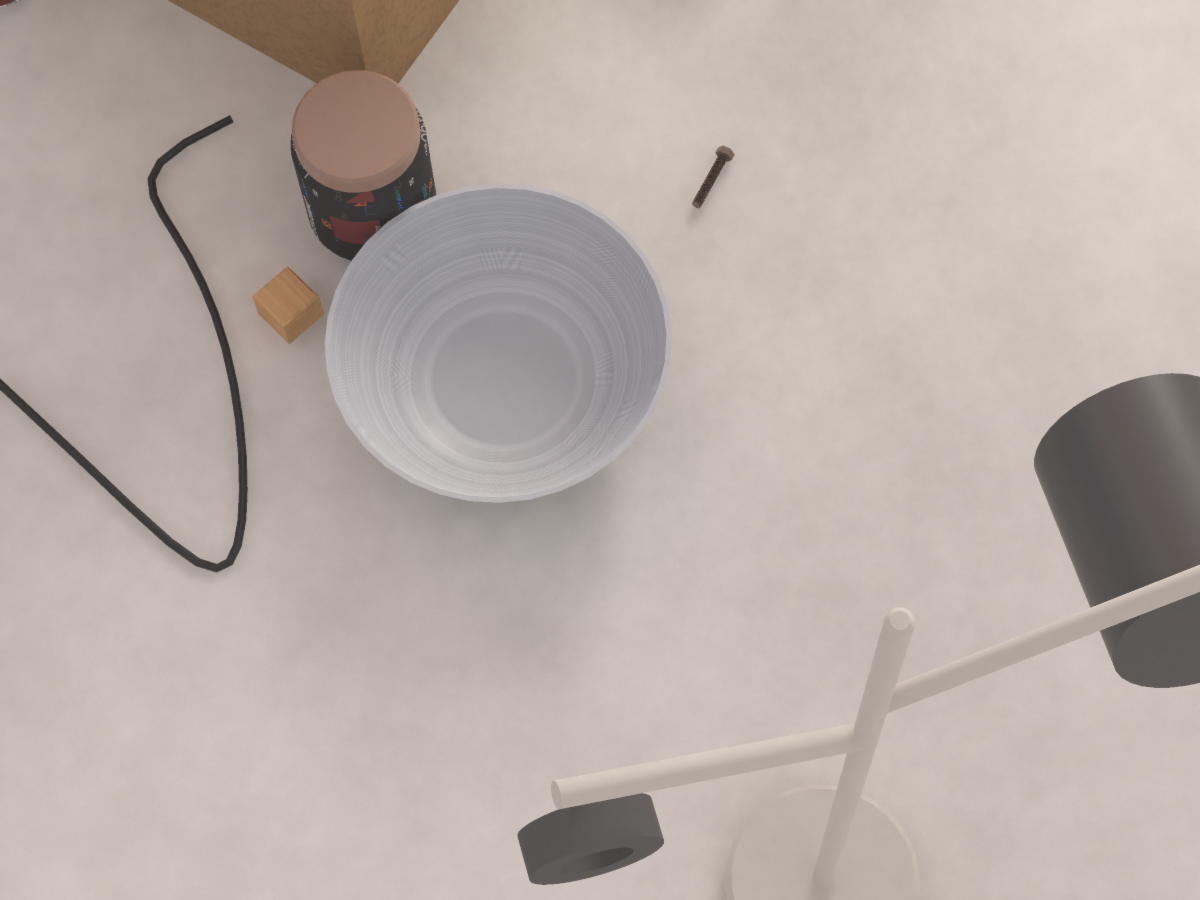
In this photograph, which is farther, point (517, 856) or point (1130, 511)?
point (517, 856)

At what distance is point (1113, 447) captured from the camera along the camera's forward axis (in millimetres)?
1063

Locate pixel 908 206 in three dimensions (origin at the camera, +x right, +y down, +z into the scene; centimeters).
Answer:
(17.8, -14.0, 152.7)

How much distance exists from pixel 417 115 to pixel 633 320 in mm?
164

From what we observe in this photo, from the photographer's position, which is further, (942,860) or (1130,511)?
(942,860)

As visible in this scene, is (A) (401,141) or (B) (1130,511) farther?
(A) (401,141)

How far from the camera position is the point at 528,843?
3.573 feet

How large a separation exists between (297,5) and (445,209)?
5.56 inches

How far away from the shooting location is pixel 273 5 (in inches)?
59.00

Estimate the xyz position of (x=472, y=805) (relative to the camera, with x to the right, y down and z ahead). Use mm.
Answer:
(-68, 188, 1405)

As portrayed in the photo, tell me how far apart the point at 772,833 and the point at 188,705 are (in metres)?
0.321

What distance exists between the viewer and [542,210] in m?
1.477

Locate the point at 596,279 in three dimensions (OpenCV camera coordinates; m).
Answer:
(-0.002, -0.096, 1.485)

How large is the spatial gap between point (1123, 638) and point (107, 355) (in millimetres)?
680

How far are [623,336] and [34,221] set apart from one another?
0.352 meters

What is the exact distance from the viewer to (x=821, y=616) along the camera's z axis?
1439 millimetres

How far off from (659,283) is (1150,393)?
427mm

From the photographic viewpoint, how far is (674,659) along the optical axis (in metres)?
1.432

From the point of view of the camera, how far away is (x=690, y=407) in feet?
4.870

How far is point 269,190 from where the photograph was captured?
153.7 cm

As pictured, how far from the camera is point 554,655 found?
1.434 m
